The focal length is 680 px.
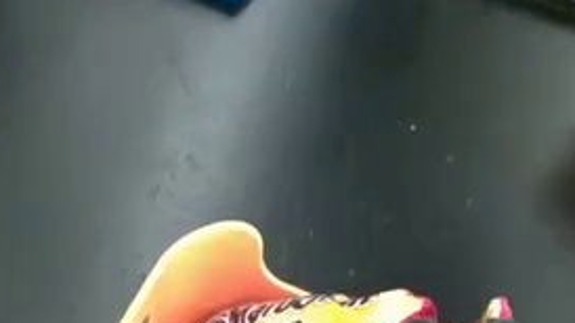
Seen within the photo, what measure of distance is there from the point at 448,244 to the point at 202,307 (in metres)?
0.172

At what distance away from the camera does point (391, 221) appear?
40.8 cm

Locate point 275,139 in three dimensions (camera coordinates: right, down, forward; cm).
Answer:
(-0.5, -1.3, 43.3)

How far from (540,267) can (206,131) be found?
8.73 inches

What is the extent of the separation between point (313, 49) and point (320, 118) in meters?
0.066

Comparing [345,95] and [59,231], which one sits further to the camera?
[345,95]

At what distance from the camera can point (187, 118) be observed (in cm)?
42.9

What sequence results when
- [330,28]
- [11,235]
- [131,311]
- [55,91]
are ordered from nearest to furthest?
[131,311]
[11,235]
[55,91]
[330,28]

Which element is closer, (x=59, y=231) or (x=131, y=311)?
(x=131, y=311)

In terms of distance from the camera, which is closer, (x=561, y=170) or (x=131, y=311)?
(x=131, y=311)

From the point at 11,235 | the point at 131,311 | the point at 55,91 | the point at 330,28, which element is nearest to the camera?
the point at 131,311

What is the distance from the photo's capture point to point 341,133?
0.448 m

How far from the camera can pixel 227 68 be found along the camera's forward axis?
465mm

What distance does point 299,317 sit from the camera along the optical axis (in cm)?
25.0

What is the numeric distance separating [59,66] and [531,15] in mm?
390

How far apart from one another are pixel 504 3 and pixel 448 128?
188 millimetres

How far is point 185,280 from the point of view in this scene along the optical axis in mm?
280

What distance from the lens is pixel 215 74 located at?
0.458 meters

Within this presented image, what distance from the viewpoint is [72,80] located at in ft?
1.409

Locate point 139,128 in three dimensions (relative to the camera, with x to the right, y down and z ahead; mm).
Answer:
(-82, -17, 415)

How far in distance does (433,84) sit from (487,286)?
0.171m

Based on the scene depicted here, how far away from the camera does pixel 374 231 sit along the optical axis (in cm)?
40.1

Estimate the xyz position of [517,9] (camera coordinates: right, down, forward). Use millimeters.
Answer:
(204, -136, 598)
